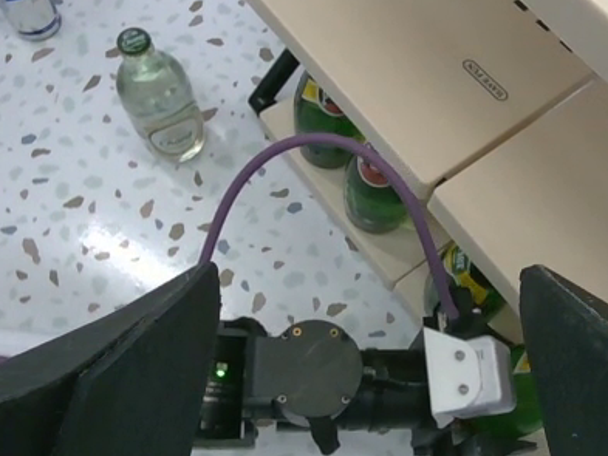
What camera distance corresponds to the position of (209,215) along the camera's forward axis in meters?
0.634

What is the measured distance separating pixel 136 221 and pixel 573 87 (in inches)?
17.01

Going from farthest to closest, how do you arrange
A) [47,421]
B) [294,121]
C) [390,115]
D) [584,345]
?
[294,121], [390,115], [584,345], [47,421]

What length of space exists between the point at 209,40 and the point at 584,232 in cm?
50.6

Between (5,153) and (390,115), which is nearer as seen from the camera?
(390,115)

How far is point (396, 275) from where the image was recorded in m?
0.574

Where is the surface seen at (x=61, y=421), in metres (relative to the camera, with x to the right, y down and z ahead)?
(-0.030, 0.024, 0.079)

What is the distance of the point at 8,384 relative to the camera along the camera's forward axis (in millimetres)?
81

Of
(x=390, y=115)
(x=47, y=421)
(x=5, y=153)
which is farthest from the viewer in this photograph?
(x=5, y=153)

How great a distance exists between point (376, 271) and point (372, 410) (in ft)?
0.638

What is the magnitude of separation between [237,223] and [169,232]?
2.66 inches

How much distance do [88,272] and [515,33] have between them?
44.8 centimetres

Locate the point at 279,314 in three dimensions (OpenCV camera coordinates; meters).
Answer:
(-0.022, 0.082, 0.591)

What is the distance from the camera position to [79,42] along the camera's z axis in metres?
0.725

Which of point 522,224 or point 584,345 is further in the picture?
point 522,224

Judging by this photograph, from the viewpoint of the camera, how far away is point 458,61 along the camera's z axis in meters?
0.418

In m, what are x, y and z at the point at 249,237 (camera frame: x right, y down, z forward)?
(-0.053, 0.009, 0.623)

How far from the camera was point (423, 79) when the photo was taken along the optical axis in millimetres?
411

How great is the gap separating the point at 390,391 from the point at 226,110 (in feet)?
1.270

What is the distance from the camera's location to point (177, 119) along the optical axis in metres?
0.583

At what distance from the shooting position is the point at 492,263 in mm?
358

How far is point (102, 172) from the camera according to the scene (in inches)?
25.88

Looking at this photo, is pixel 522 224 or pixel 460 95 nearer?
pixel 522 224
